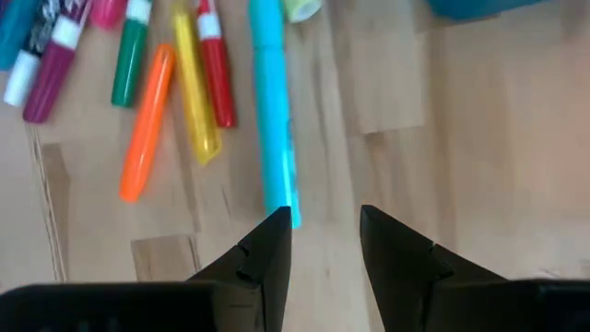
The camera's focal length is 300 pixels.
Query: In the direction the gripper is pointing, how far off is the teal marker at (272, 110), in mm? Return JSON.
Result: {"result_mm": 55}
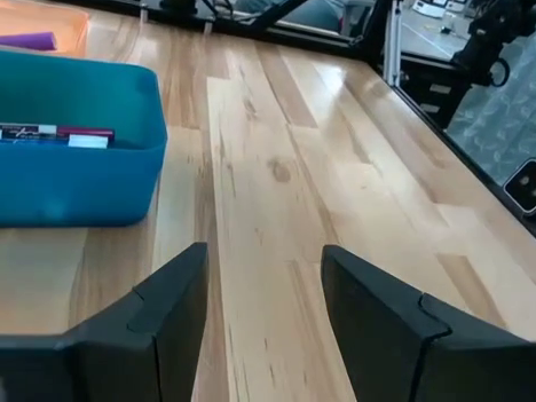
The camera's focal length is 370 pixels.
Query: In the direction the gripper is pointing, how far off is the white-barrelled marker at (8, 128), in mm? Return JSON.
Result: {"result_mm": 197}
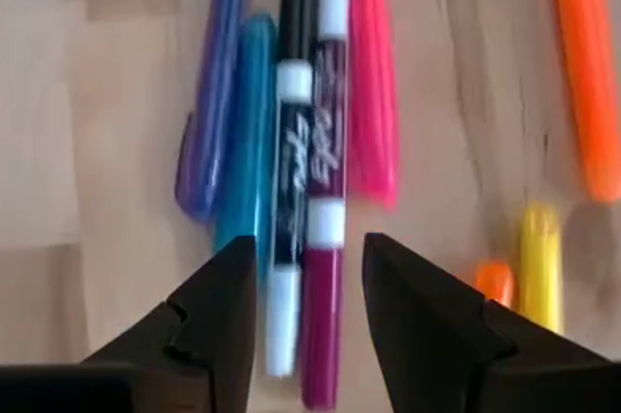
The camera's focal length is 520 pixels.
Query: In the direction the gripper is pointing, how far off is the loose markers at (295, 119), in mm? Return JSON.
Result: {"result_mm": 51}
